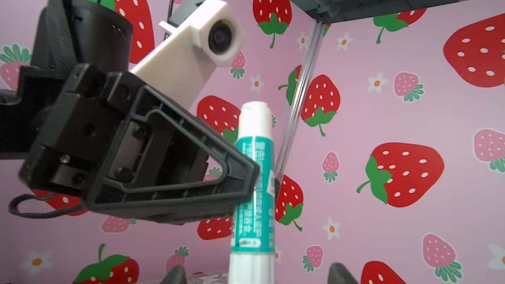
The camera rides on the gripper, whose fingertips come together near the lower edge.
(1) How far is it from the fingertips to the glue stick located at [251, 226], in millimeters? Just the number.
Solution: 19
